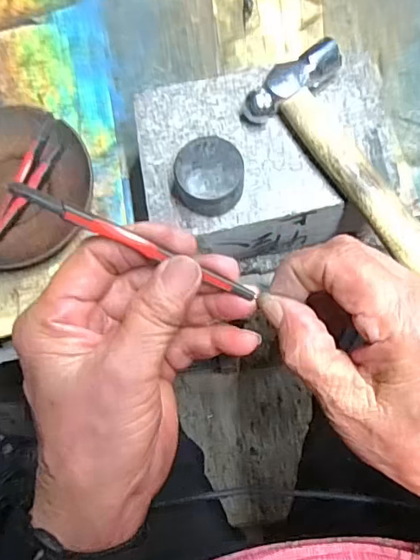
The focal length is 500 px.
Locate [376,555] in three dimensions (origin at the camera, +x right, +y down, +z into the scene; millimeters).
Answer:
(99, 165, 276)

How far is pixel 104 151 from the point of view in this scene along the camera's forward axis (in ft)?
1.244

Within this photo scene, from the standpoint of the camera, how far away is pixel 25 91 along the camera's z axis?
39.4 cm

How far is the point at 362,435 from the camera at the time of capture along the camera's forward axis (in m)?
0.192

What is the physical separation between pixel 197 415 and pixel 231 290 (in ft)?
2.215

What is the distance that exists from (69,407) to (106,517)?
4.5 cm

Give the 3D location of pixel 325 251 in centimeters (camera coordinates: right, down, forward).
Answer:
(4.4, -0.9, 19.5)

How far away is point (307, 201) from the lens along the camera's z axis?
0.981ft

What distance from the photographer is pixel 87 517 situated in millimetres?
179

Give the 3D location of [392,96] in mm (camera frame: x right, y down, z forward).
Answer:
(133, -127, 384)

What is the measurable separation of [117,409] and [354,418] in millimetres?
91

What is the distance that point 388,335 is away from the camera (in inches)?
6.89

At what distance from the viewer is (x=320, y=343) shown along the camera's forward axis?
0.196 metres

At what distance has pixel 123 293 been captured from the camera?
218mm

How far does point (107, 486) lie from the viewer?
0.180m

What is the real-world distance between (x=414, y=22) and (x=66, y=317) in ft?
1.157

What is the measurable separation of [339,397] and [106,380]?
90 mm
